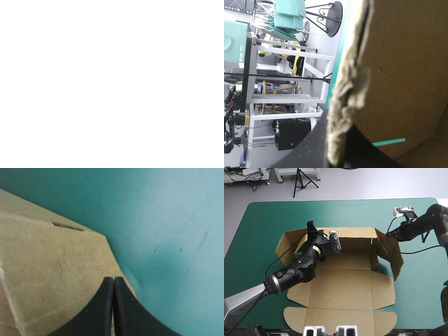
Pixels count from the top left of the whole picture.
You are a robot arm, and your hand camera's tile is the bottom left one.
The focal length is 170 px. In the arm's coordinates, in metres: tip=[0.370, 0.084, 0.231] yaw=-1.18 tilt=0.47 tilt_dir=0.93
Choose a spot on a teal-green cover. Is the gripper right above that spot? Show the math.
Teal-green cover: pixel (168, 220)
Where the gripper would land: (137, 268)
Offset right in the picture ~ 0.047 m
Offset up in the picture ~ 0.076 m
Picture right, in the arm's axes = (cos(yaw), sin(yaw)) = (cos(-1.18), sin(-1.18)) = (0.381, -0.925)
Picture up, in the arm's axes = (-sin(yaw), cos(yaw)) = (0.925, 0.381)
Move = offset right * picture right + offset up * picture up = 0.047 * (0.381, -0.925) + 0.076 * (0.925, 0.381) = (0.088, -0.015) m
New position = tip + move = (0.370, 0.084) + (0.088, -0.015) = (0.458, 0.069) m
Distance to move = sqrt(0.088**2 + (-0.015)**2) = 0.089 m
Lined up (within 0.02 m)? 0.089 >= 0.02, so no
